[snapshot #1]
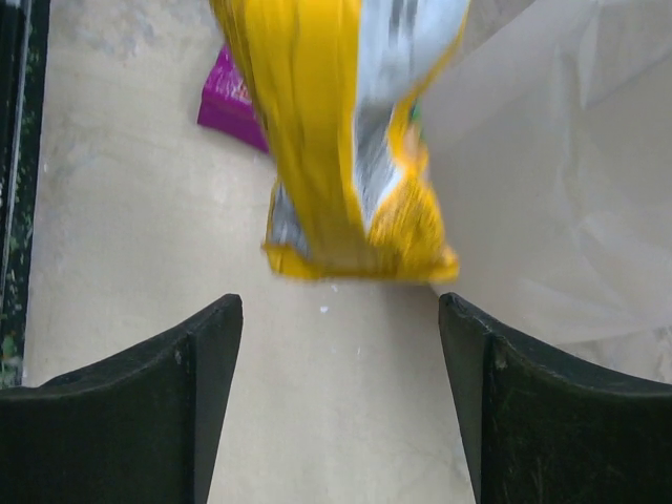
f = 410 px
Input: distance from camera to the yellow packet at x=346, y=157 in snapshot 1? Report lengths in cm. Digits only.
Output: 8.5
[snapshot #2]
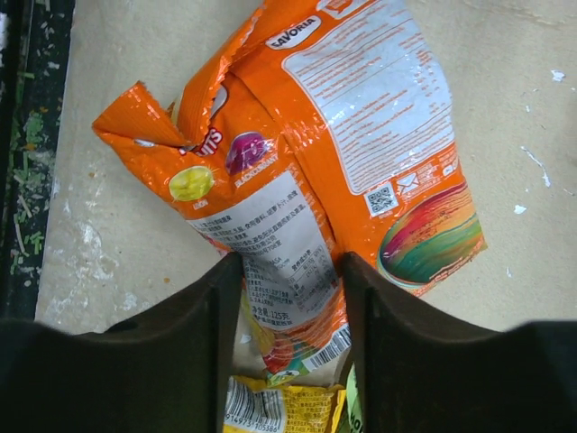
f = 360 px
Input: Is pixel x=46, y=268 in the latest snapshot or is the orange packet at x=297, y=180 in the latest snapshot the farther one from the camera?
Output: pixel x=46, y=268 in the latest snapshot
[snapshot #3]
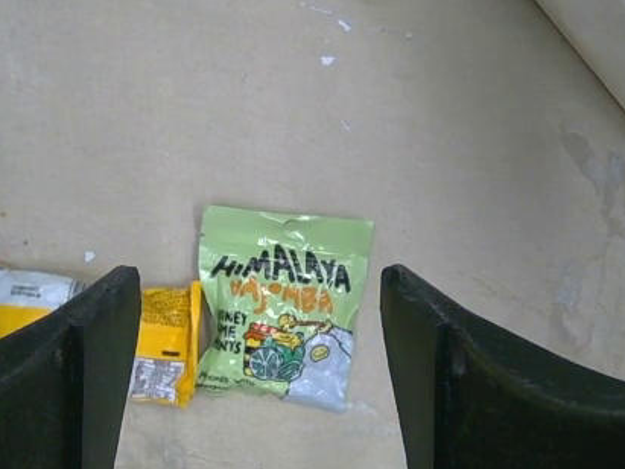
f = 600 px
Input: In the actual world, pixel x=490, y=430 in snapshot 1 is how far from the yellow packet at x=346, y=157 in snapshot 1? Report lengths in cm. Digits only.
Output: 7.3
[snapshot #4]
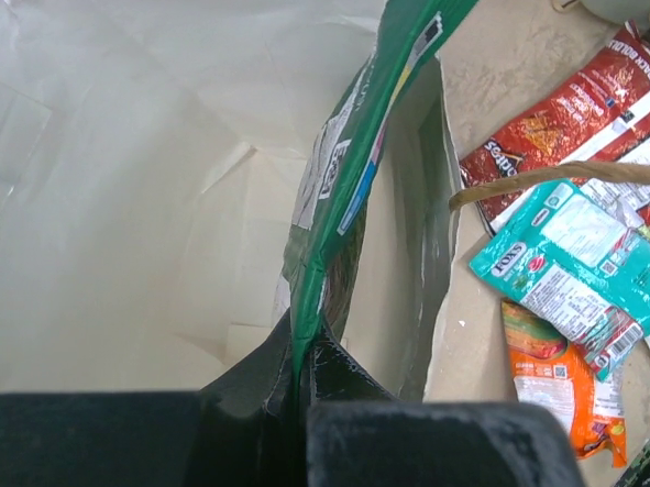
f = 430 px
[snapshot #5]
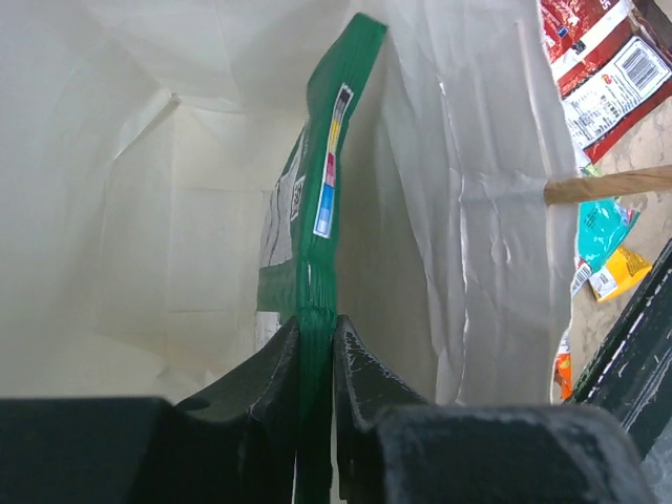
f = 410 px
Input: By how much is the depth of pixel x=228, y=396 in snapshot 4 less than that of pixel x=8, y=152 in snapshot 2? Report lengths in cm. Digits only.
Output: 7.0
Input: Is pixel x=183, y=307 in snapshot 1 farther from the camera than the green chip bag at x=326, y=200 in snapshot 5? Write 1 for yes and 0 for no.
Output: 1
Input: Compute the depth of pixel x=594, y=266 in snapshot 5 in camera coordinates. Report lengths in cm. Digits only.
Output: 37.7
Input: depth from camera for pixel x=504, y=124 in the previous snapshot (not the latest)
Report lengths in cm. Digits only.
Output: 46.4
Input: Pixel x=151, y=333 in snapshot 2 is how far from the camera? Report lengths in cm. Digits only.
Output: 6.9
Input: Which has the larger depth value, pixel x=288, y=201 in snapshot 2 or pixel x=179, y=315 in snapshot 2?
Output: pixel x=288, y=201 in snapshot 2
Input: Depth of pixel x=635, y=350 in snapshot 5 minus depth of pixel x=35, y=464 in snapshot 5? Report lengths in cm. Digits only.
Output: 44.2
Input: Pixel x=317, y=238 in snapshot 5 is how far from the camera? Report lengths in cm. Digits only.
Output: 13.5
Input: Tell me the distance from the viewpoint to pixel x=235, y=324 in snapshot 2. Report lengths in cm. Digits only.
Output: 12.9
